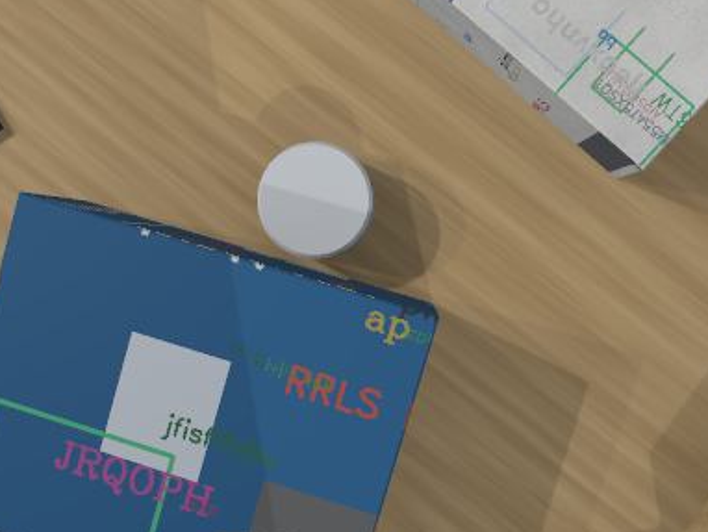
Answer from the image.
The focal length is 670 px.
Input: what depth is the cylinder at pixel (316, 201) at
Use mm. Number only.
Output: 220
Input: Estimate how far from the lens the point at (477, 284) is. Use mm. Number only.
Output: 239
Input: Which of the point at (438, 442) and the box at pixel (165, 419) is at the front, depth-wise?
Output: box at pixel (165, 419)
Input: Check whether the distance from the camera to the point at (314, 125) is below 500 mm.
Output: Yes.
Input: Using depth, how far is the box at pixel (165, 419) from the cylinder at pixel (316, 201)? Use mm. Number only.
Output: 84
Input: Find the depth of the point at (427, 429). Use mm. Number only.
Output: 242
